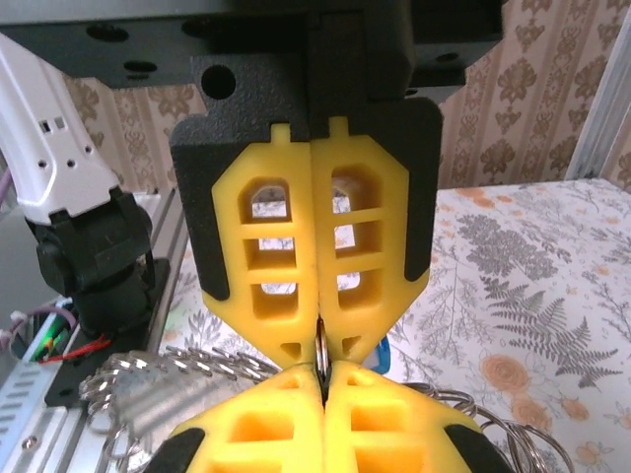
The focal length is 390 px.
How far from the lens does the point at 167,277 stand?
468mm

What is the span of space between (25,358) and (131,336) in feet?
0.339

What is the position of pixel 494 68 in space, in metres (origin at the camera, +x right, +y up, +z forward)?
(0.291, 0.277, 0.630)

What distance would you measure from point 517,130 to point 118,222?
2.210ft

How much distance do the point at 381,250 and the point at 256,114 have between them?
1.50 inches

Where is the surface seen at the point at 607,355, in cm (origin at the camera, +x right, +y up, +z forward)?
(27.5, -11.3, 36.2)

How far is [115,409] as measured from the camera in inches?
12.47

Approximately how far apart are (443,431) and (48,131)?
331mm

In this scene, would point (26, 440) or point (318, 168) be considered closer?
point (318, 168)

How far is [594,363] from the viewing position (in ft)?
1.164

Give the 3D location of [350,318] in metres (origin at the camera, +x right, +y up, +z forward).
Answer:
(0.007, -0.019, 0.089)

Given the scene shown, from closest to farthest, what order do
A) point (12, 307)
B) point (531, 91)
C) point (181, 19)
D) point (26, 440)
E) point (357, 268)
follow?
1. point (181, 19)
2. point (357, 268)
3. point (26, 440)
4. point (12, 307)
5. point (531, 91)

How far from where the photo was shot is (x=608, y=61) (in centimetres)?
64.5

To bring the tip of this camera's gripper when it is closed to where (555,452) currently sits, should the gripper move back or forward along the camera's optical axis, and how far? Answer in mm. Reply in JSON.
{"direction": "forward", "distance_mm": 195}

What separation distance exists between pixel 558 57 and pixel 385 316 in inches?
28.96

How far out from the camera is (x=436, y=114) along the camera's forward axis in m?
0.073

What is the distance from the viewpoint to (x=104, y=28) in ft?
0.214

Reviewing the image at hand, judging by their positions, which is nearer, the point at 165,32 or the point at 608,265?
the point at 165,32

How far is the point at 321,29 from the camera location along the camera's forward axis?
6.6 centimetres

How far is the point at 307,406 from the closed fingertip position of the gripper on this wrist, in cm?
2.5

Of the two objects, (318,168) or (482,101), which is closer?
(318,168)

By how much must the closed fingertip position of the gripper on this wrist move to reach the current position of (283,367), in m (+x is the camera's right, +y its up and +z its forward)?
(-0.010, 0.004, 0.000)

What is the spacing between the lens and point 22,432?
0.309 meters

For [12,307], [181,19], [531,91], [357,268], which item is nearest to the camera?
[181,19]

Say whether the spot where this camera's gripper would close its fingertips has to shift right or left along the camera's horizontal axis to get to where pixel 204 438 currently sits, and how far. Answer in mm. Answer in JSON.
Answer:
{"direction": "left", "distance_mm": 19}

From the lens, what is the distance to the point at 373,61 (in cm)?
6.8

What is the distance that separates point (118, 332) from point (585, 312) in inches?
19.12
